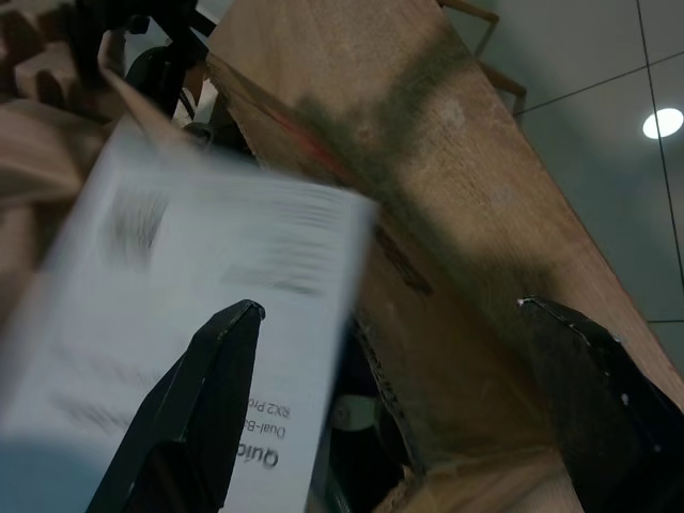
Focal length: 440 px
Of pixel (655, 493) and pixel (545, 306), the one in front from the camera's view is pixel (655, 493).
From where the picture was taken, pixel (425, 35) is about 16 in away.
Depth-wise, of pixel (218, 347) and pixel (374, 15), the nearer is pixel (218, 347).
